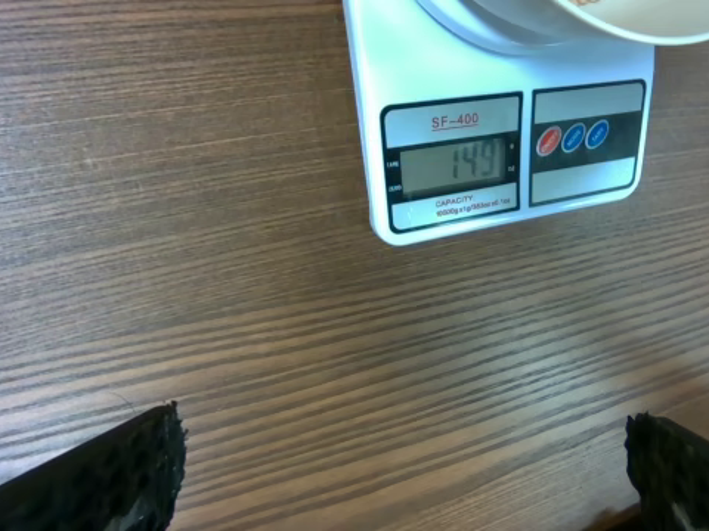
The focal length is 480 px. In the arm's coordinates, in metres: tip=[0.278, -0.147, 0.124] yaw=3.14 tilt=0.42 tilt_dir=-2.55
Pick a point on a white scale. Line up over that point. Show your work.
White scale: at (502, 109)
Where the gripper would land: (311, 276)
Gap right in the image ~ 0.083 m
Gap up in the image ~ 0.075 m
Image right, in the arm's axes = (cos(yaw), sin(yaw)) = (cos(3.14), sin(3.14)) = (-1.000, 0.002)
Image up, in the arm's axes = (-sin(yaw), cos(yaw)) = (-0.002, -1.000)
Move = gap right * image right + gap up * image up = 0.083 * (-1.000, 0.002) + 0.075 * (-0.002, -1.000) = (-0.083, -0.075) m
Target = tip + move = (0.278, -0.147) + (-0.083, -0.075) = (0.195, -0.222) m
Distance to move = sqrt((-0.083)**2 + (-0.075)**2) = 0.112 m
Lined up before the move (within 0.02 m)? 0.112 >= 0.02, so no
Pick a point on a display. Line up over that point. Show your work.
Display: at (467, 162)
Where the gripper would land: (311, 276)
Gap right in the image ~ 0.068 m
Gap up in the image ~ 0.051 m
Image right, in the arm's axes = (cos(yaw), sin(yaw)) = (cos(3.14), sin(3.14)) = (-1.000, 0.002)
Image up, in the arm's axes = (-sin(yaw), cos(yaw)) = (-0.002, -1.000)
Move = gap right * image right + gap up * image up = 0.068 * (-1.000, 0.002) + 0.051 * (-0.002, -1.000) = (-0.068, -0.051) m
Target = tip + move = (0.278, -0.147) + (-0.068, -0.051) = (0.210, -0.198) m
Distance to move = sqrt((-0.068)**2 + (-0.051)**2) = 0.085 m
Lined up before the move (within 0.02 m)? 0.085 >= 0.02, so no
